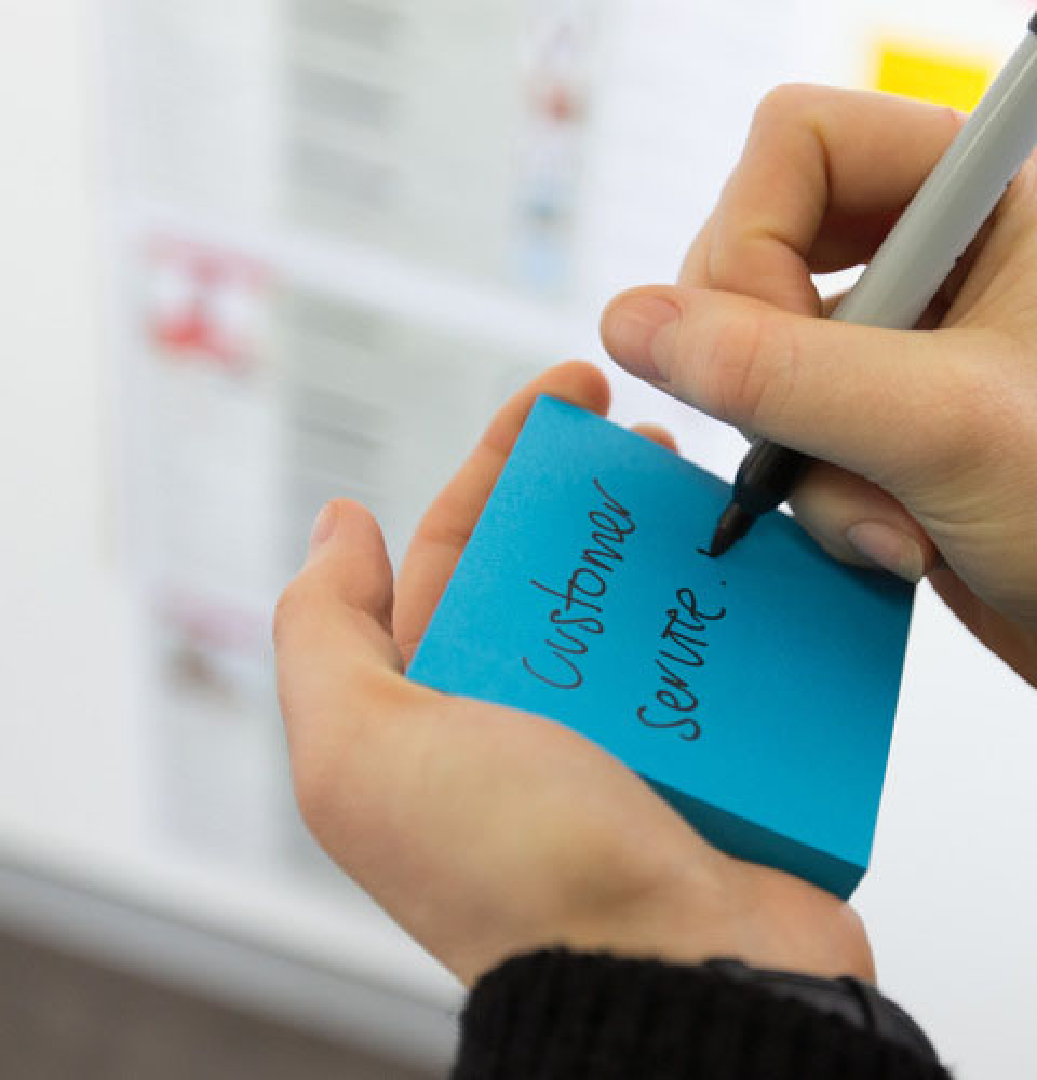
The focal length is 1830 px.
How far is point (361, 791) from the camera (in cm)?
27.6
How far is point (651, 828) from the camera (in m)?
0.274
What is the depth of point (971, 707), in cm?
39.5
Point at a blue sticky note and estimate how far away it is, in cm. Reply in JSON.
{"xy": [681, 644], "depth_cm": 30.1}
